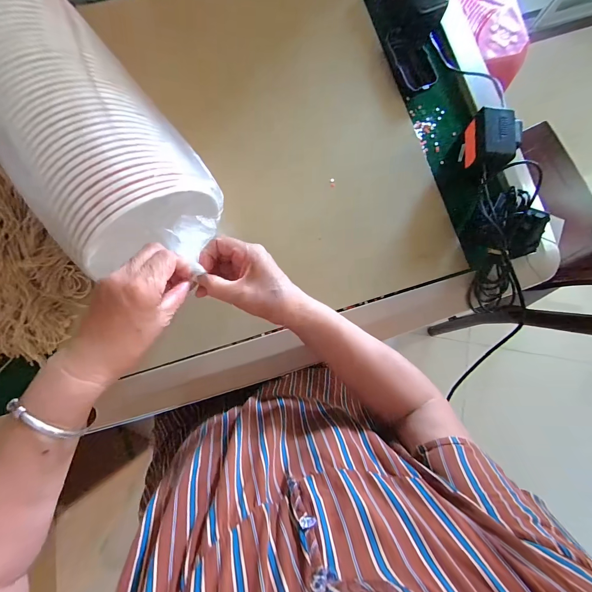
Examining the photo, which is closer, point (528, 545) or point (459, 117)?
point (528, 545)

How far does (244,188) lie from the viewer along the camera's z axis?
1.602 ft

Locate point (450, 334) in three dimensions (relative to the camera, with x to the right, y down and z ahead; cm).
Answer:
(70.0, 17.6, 134.1)

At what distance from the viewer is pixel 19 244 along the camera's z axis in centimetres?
38.3

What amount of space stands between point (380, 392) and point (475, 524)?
0.497 ft

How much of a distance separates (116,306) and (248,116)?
41.8cm

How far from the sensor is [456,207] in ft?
1.551

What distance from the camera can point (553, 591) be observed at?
0.590 feet

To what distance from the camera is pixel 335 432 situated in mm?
346

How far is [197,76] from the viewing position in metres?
0.535

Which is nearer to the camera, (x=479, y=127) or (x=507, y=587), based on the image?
(x=507, y=587)

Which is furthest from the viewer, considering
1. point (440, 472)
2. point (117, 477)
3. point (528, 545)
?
point (117, 477)

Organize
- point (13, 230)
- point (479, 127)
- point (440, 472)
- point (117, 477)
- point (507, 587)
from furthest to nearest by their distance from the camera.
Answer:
point (117, 477) > point (479, 127) > point (13, 230) > point (440, 472) > point (507, 587)

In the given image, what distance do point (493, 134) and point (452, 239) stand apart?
148 mm

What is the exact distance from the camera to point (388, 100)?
0.483 m

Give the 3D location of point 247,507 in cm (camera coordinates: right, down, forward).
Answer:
(-4.0, 17.7, 24.7)

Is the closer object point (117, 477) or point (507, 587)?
point (507, 587)

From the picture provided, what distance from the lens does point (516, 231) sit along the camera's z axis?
407 millimetres

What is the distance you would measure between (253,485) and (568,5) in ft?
7.638

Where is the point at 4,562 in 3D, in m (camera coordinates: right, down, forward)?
(-0.229, 0.209, 0.233)

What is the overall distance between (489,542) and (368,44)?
2.126ft

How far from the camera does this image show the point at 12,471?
0.734 feet
